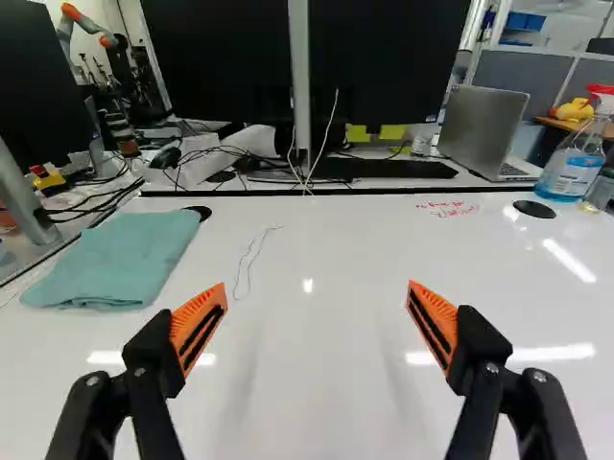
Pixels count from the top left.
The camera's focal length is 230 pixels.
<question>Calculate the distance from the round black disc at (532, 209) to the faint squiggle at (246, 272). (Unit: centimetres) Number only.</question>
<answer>68.3</answer>
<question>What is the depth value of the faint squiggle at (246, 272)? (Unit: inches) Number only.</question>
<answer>15.0</answer>
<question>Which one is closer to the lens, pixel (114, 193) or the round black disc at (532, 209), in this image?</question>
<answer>round black disc at (532, 209)</answer>
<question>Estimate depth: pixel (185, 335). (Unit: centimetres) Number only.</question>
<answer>12.6</answer>
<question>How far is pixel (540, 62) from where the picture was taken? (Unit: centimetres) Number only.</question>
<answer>171.8</answer>
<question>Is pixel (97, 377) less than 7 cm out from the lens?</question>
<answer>No</answer>
